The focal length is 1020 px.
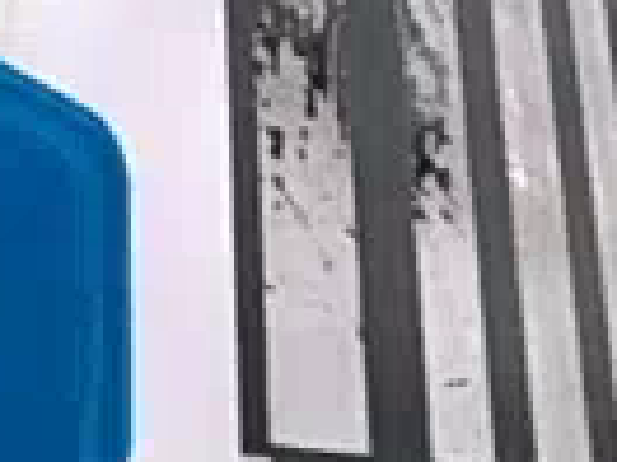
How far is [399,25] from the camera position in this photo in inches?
111.00

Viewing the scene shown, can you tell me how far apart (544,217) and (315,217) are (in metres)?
1.553

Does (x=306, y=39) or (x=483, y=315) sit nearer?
(x=306, y=39)

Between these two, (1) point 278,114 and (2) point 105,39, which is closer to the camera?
(2) point 105,39

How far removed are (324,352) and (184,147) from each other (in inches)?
65.29

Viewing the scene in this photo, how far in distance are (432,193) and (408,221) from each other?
202 millimetres

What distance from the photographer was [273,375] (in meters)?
1.957

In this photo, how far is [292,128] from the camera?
2203 millimetres

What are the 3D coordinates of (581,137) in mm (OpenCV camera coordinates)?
(1013, -351, 4170)

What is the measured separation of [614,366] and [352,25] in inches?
78.90

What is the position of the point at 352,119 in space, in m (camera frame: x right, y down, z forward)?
(0.091, -0.262, 2.470)

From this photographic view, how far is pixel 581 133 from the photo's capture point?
13.712ft

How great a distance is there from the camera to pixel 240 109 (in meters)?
2.037

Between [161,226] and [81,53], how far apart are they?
3.55 inches

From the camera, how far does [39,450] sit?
31.9 cm

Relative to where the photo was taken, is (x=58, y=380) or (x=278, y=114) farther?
(x=278, y=114)

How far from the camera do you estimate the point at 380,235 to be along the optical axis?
8.107ft

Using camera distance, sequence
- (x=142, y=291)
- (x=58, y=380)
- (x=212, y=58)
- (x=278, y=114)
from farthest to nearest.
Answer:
(x=278, y=114) → (x=212, y=58) → (x=142, y=291) → (x=58, y=380)

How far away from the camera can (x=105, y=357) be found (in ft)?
1.072

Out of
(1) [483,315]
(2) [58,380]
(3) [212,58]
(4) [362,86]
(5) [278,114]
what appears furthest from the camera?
(1) [483,315]

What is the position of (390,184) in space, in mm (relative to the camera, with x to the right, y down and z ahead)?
(186, -112, 2575)

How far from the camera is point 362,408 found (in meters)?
2.236

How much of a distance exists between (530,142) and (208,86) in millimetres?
3145
